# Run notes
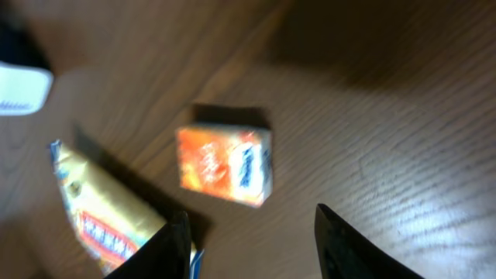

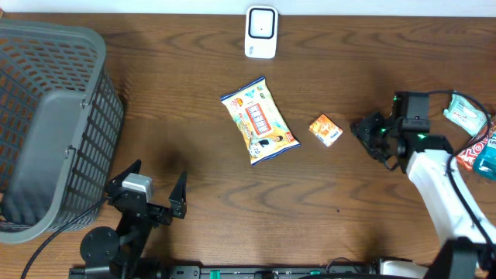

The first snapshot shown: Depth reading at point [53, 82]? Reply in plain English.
It's about 305 mm away.
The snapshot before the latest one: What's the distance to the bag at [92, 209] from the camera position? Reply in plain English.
Maybe 257 mm.
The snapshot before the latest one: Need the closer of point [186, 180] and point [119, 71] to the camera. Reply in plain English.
point [186, 180]
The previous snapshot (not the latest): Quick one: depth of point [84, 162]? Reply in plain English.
That's 266 mm.
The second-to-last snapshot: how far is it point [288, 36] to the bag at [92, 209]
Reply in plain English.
It comes to 250 mm.
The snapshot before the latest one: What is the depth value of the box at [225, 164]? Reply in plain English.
Its depth is about 174 mm.
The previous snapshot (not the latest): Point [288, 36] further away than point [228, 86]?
No
